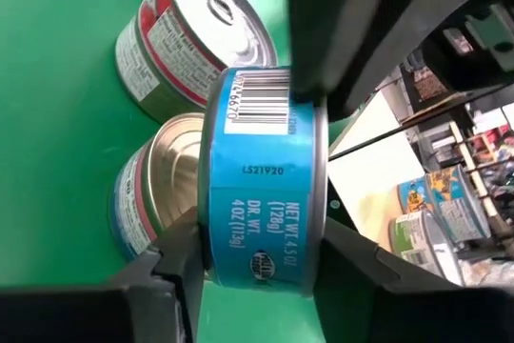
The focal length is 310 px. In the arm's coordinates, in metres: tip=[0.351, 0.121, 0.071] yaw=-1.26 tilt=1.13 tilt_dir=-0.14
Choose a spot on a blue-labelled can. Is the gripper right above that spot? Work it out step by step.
Blue-labelled can: pixel (264, 171)
Spot straight below the gripper: (142, 267)
Error right in the image ~ -0.023 m, after correcting for the viewing angle (in raw pixels, the point is right of the landing spot)
Error up in the image ~ -0.001 m
Image right, in the arm's axes = (cos(yaw), sin(yaw)) = (cos(-1.26), sin(-1.26)) = (0.306, -0.952)
Image up, in the arm's axes = (-sin(yaw), cos(yaw)) = (0.952, 0.306)
Move = error right * image right + error up * image up = -0.023 * (0.306, -0.952) + (-0.001) * (0.952, 0.306) = (-0.008, 0.022) m
New position = tip + move = (0.351, 0.121) + (-0.008, 0.022) = (0.343, 0.143) m
Distance to move = sqrt((-0.008)**2 + 0.022**2) = 0.023 m
Lined up (within 0.02 m)? 0.023 >= 0.02, so no
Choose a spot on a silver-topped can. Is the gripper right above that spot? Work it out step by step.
Silver-topped can: pixel (154, 181)
Spot straight below the gripper: (142, 267)
Error right in the image ~ -0.026 m, after correcting for the viewing angle (in raw pixels, the point is right of the landing spot)
Error up in the image ~ 0.019 m
Image right, in the arm's axes = (cos(yaw), sin(yaw)) = (cos(-1.26), sin(-1.26)) = (0.306, -0.952)
Image up, in the arm's axes = (-sin(yaw), cos(yaw)) = (0.952, 0.306)
Move = error right * image right + error up * image up = -0.026 * (0.306, -0.952) + 0.019 * (0.952, 0.306) = (0.010, 0.031) m
New position = tip + move = (0.351, 0.121) + (0.010, 0.031) = (0.361, 0.152) m
Distance to move = sqrt(0.010**2 + 0.031**2) = 0.033 m
Lined up (within 0.02 m)? 0.033 >= 0.02, so no
